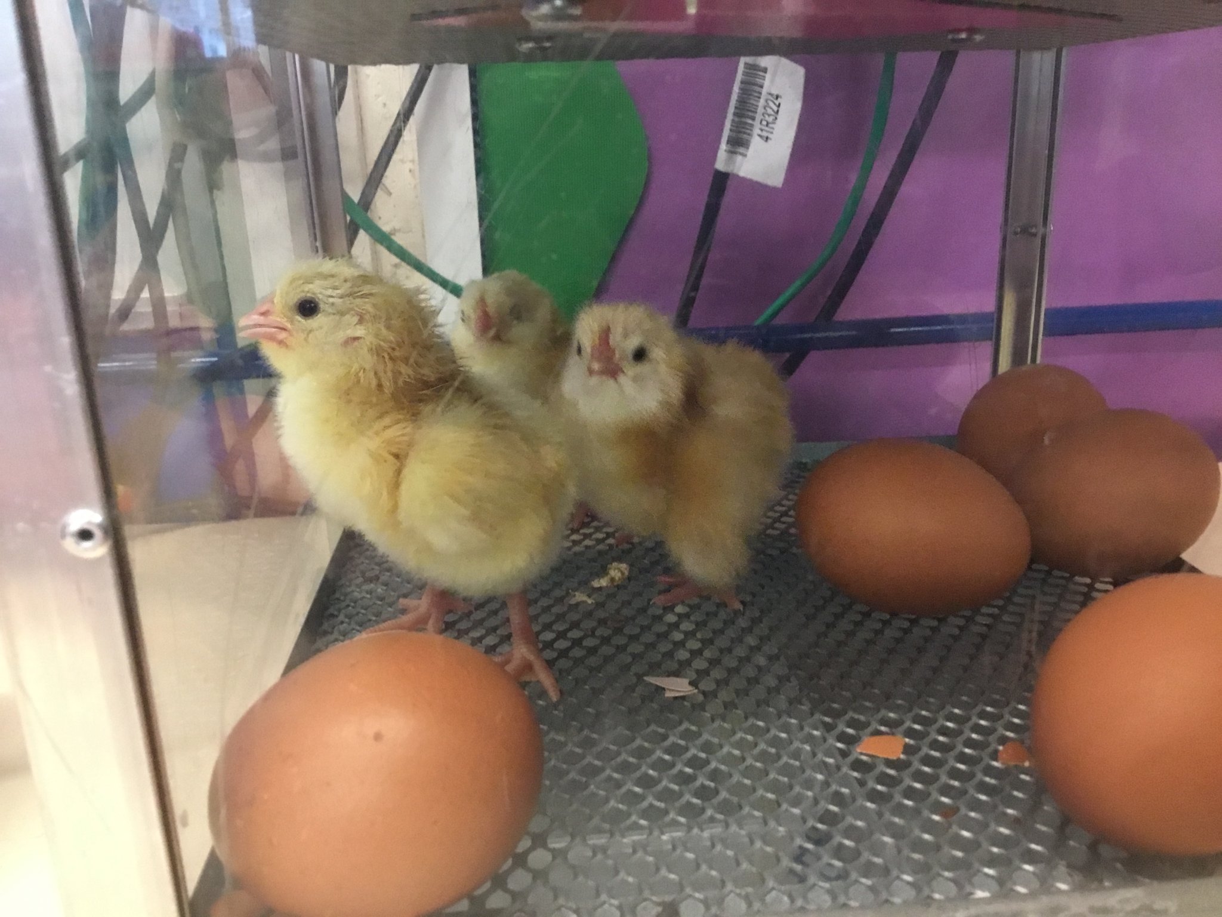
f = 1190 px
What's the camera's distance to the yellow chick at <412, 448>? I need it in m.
0.251 m
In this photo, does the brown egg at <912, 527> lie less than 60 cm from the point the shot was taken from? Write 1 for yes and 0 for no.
1
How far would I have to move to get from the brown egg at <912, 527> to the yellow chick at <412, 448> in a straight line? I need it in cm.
11.5 cm
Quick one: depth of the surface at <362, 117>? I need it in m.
0.322 m
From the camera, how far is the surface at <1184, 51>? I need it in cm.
35.3 cm
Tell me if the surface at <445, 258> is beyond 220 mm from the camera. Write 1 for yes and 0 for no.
1
